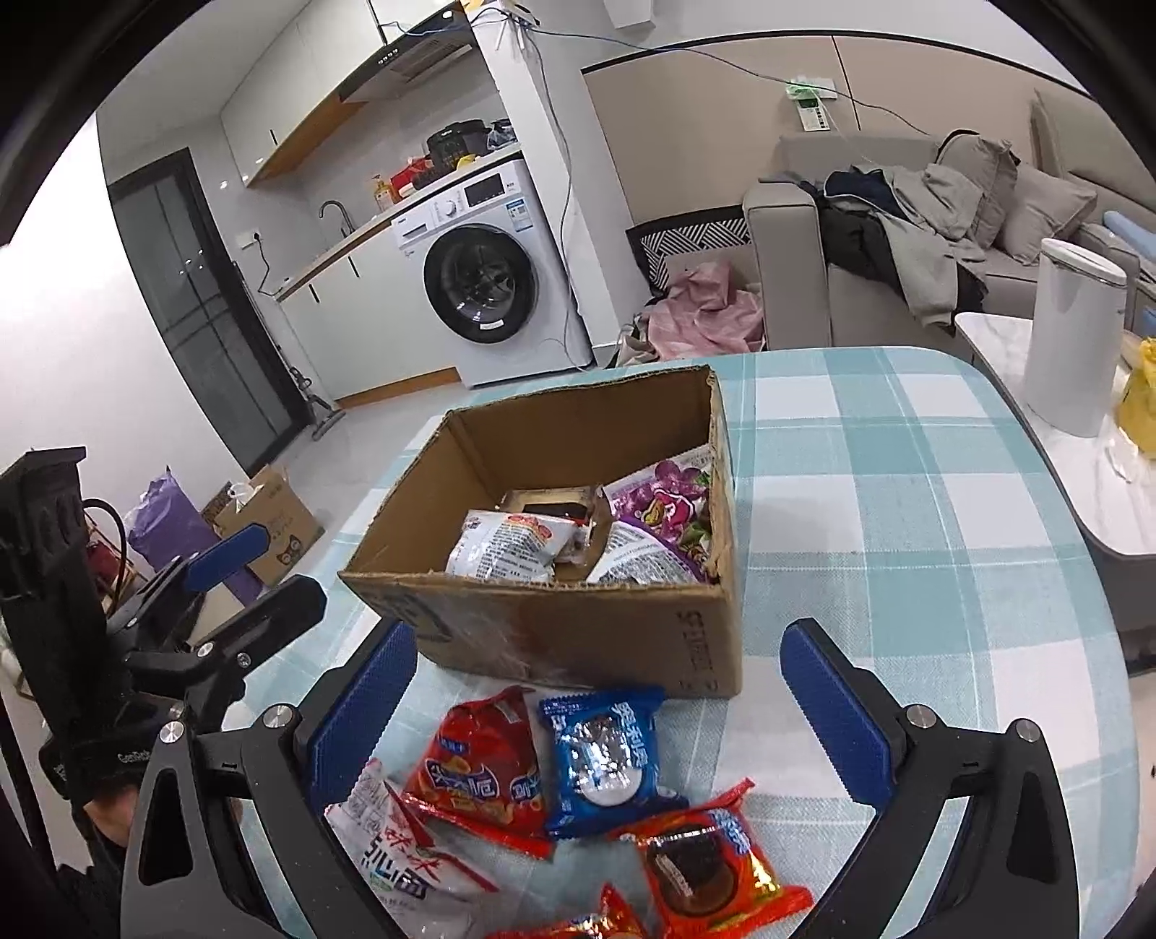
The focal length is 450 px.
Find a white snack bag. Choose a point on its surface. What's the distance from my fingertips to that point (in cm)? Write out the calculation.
Where the fingertips would meet: at (602, 622), depth ≈ 12.9 cm
White snack bag: at (510, 553), depth ≈ 25.0 cm
Ahead = object depth - fingertip depth = 25.0 - 12.9 = 12.1 cm
Right of the fingertips ≈ -5.1 cm
Down from the fingertips ≈ -0.6 cm
Straight-line distance = √(ahead² + right² + down²) = √(12.1² + (-5.1)² + (-0.6)²) = 13.1 cm
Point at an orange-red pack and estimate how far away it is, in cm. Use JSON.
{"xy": [698, 871], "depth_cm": 12.3}
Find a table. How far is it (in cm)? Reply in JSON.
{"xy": [904, 521], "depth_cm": 24.0}
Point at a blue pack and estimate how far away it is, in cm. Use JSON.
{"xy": [604, 759], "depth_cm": 17.2}
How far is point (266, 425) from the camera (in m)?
2.008
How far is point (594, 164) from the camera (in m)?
1.315
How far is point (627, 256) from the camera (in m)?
1.618
